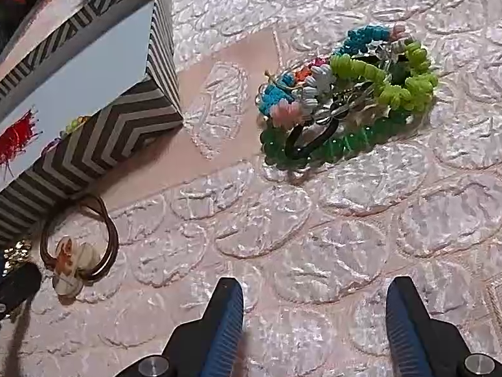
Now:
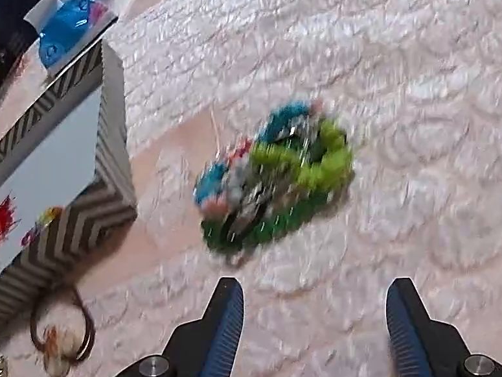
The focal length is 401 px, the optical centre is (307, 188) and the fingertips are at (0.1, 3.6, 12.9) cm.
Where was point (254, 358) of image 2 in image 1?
[314, 281]
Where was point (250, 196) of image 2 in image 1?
[323, 108]
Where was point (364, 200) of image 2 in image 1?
[446, 127]
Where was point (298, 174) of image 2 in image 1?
[381, 91]
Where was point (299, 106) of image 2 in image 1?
[380, 29]
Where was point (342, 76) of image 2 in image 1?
[419, 12]
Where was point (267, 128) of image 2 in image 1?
[344, 46]
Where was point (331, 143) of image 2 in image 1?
[417, 66]
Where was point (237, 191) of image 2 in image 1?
[311, 101]
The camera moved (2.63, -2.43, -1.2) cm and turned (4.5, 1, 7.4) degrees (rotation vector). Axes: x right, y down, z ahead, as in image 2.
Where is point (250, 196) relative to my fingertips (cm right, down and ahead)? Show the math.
In image 1: (323, 108)
Lens distortion: small
Without the rotation = (323, 108) rotated by (-4.5, -1, -7.4) degrees = (308, 139)
Parallax in x = 308 - 250 = 58 px
Pixels from centre = 308 - 307 = 1 px
Depth = (focal length · move right - pixels from centre · move ahead) / parallax = (401 · 2.63 - 1 · (-1.2)) / 58 = (1054.63 - (-1.2)) / 58 = 1055.83 / 58 = 18.2 cm
Right of the camera = (x - centre x) · depth / focal length = (250 - 307) · 18.2 / 401 = -2.6 cm
Down from the camera = (y - centre y) · depth / focal length = (196 - 188) · 18.2 / 401 = 0.4 cm
Offset = (right, down, depth) - fingertips = (-2.6, 0.4, 18.2) - (0.1, 3.6, 12.9) = (-2.7, -3.2, 5.3) cm
Between the fingers? no
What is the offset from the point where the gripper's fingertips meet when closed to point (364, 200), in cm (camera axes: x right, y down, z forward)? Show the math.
In image 1: (446, 127)
Lens distortion: too large to triangulate
Depth ≈ 16.6 cm
Right of the camera = (x - centre x) · depth / focal length = (364 - 307) · 16.6 / 401 = 2.4 cm
Down from the camera = (y - centre y) · depth / focal length = (200 - 188) · 16.6 / 401 = 0.5 cm
Offset = (right, down, depth) - fingertips = (2.4, 0.5, 16.6) - (0.1, 3.6, 12.9) = (2.3, -3.1, 3.7) cm
Between the fingers? no
